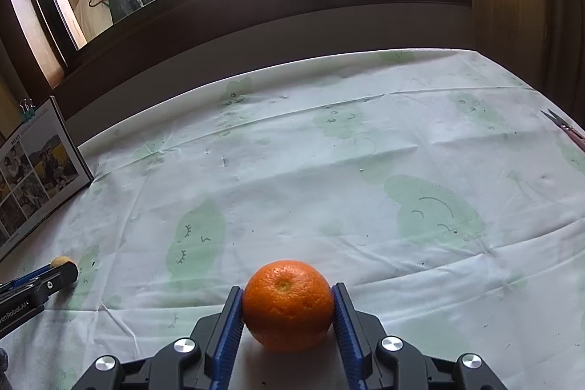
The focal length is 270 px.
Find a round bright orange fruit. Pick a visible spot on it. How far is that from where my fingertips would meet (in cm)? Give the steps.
Where the fingertips would meet: pixel (290, 299), depth ≈ 12.9 cm
Round bright orange fruit: pixel (288, 306), depth ≈ 9.7 cm
Ahead = object depth - fingertip depth = 9.7 - 12.9 = -3.2 cm
Right of the fingertips ≈ -0.1 cm
Down from the fingertips ≈ -0.6 cm
Straight-line distance = √(ahead² + right² + down²) = √((-3.2)² + (-0.1)² + (-0.6)²) = 3.3 cm
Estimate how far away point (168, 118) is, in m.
0.33
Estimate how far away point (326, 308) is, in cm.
10.2
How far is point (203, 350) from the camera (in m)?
0.08
